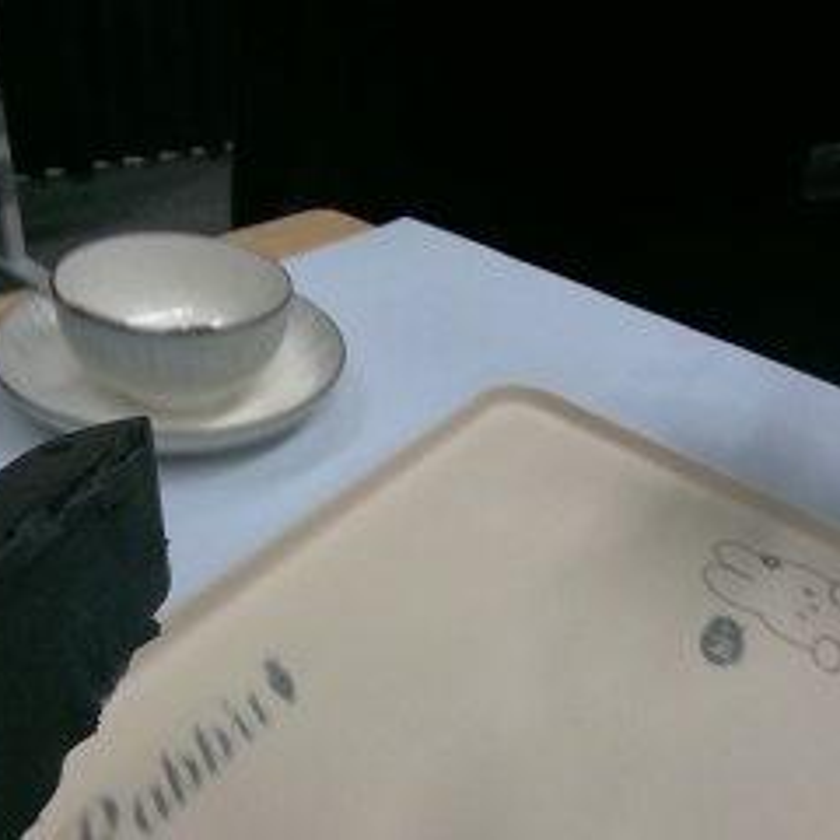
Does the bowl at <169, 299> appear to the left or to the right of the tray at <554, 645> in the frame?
Left.
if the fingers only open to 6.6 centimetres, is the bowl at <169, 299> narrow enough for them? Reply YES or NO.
NO.
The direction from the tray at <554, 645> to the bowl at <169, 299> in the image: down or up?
Up.
